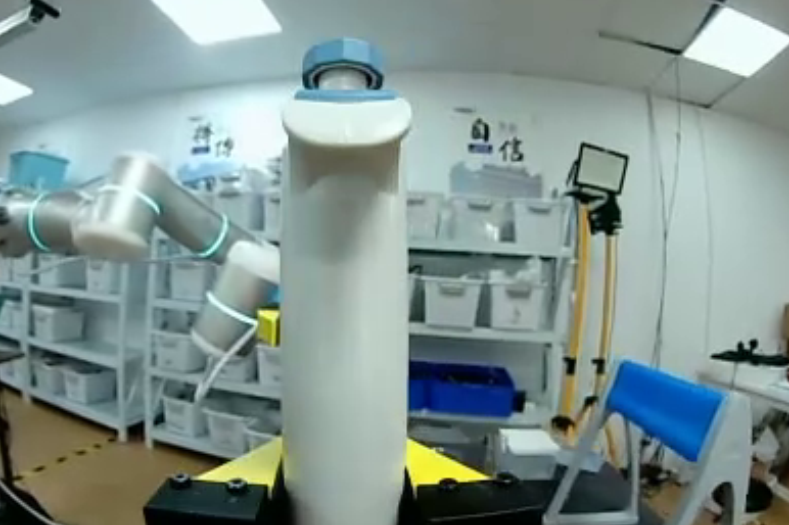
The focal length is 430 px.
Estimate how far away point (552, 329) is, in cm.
229.1
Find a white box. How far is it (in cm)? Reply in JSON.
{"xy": [448, 297], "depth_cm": 198.9}
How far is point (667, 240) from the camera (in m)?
2.268
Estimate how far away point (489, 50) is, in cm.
229.8
